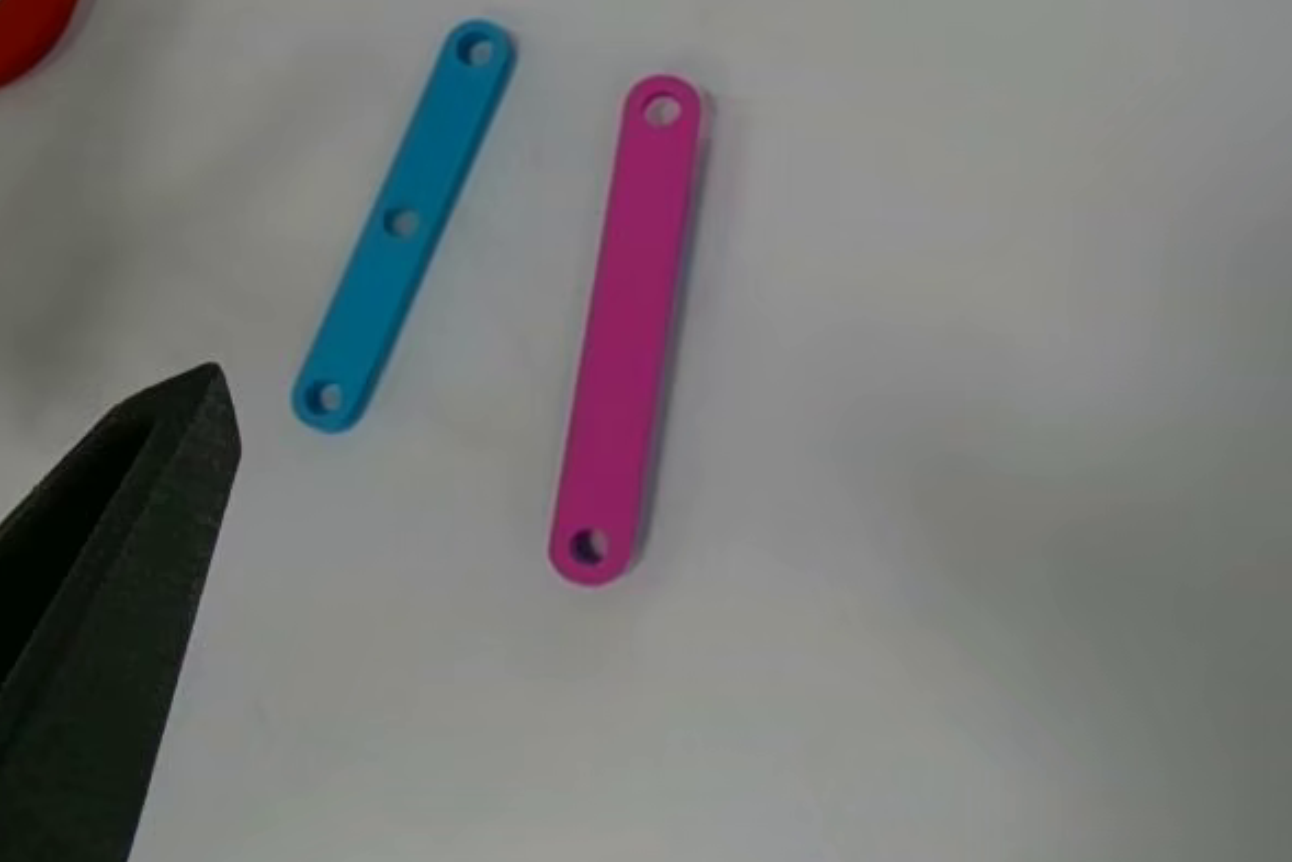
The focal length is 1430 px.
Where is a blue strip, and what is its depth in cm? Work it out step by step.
Position in the image: (347, 356)
Opposite edges: (317, 428), (493, 22)
Span in the image = √((493 − 317)² + (428 − 22)²) = 443 px
Real span ≈ 12.1 cm
Distance = focal length × real span ÷ span in the image = 1430 × 12.1 ÷ 443 = 39.1 cm
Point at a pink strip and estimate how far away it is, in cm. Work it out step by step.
Position in the image: (659, 137)
Opposite edges: (587, 585), (670, 78)
Span in the image = √((670 − 587)² + (585 − 78)²) = 514 px
Real span ≈ 13.4 cm
Distance = focal length × real span ÷ span in the image = 1430 × 13.4 ÷ 514 = 37.3 cm
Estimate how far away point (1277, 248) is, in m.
0.350
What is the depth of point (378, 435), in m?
0.373
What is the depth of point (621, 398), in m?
0.354
